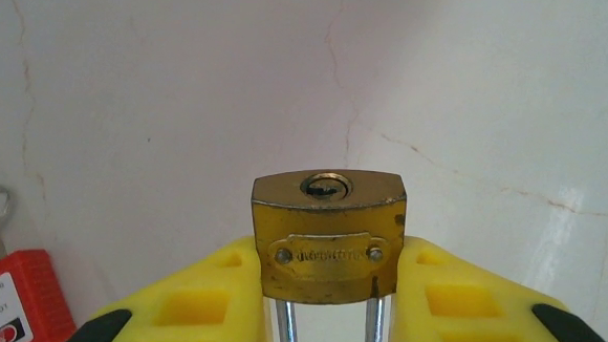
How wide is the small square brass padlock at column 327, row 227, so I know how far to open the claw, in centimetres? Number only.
3.0
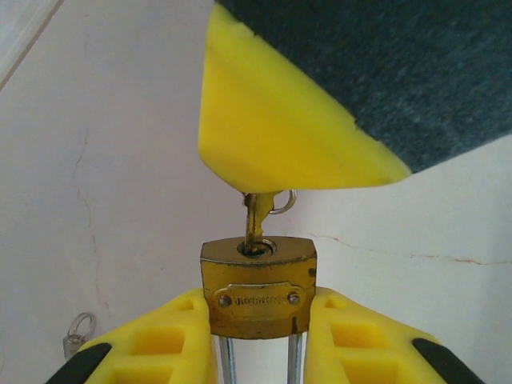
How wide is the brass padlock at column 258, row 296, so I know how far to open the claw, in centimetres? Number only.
3.0
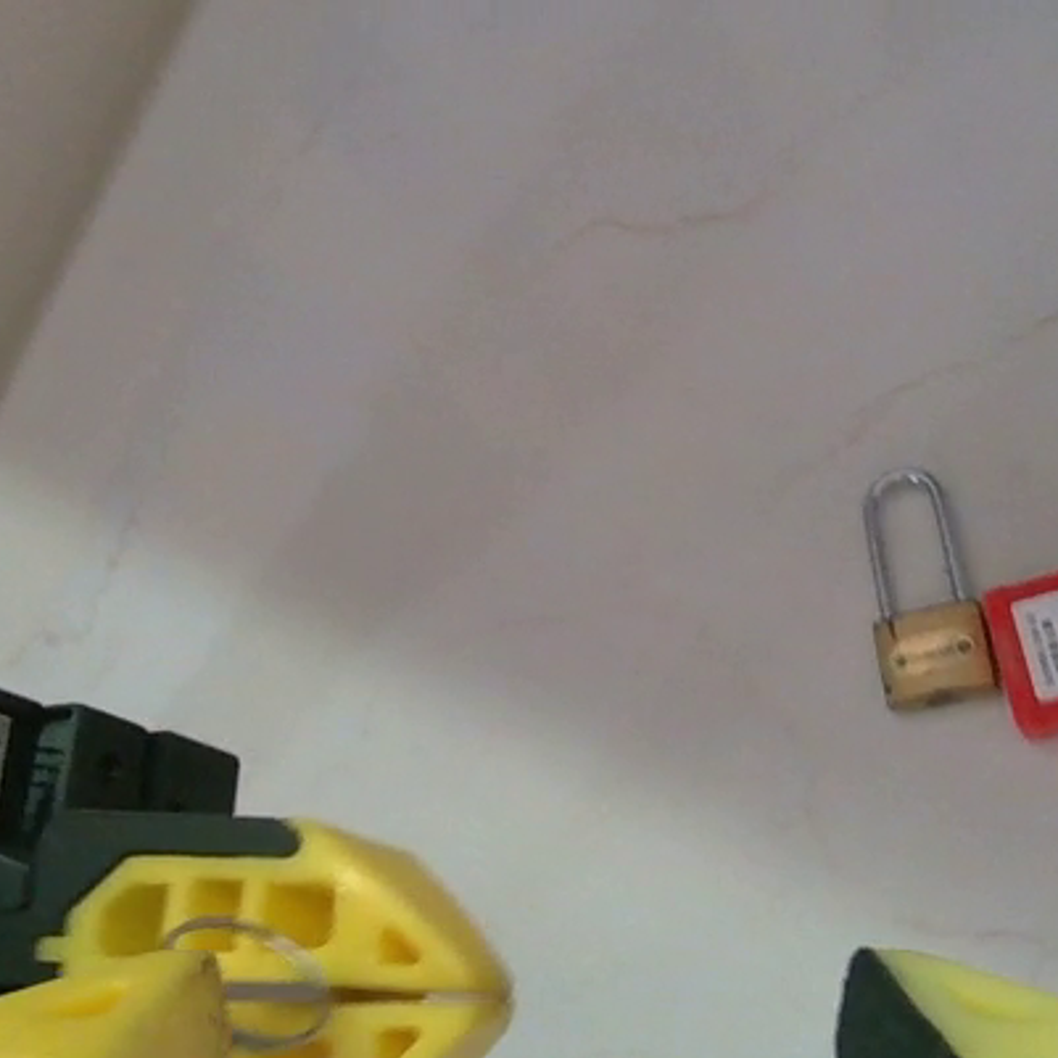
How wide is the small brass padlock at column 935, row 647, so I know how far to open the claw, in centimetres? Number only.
2.5
